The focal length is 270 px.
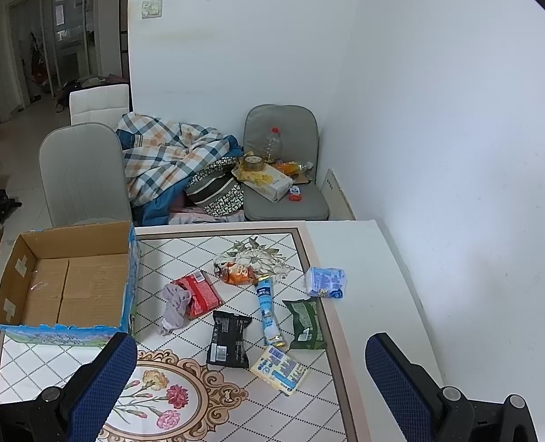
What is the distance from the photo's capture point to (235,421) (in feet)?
1.31

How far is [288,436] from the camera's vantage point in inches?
15.49

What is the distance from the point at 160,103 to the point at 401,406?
1393 millimetres

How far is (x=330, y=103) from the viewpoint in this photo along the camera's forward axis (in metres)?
1.30

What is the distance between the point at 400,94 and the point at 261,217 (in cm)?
75.9

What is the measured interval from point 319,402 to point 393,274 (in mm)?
424

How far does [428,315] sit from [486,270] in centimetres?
23.5

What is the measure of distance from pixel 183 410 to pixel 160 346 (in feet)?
0.46

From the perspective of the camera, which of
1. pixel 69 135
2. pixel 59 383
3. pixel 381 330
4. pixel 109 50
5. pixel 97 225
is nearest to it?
pixel 59 383

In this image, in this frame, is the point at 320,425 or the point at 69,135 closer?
the point at 320,425

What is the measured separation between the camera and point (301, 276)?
66.1 cm

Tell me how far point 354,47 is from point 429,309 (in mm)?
1069

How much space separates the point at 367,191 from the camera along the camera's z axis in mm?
1006

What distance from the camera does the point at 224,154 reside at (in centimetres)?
121.6

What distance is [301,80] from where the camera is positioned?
1.20m

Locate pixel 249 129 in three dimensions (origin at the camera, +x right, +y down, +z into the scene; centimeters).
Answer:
(-10.5, -45.7, 130.3)

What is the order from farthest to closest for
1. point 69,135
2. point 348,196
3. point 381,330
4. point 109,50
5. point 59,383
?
point 109,50, point 348,196, point 69,135, point 381,330, point 59,383

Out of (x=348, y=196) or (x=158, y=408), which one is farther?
(x=348, y=196)

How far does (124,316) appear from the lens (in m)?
0.41

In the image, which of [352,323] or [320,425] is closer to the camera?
[320,425]

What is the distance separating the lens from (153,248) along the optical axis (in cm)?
63.6

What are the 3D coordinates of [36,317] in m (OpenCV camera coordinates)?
(-0.542, 0.203, 0.427)

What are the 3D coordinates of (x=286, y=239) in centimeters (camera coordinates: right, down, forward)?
(3.8, 5.0, 73.6)
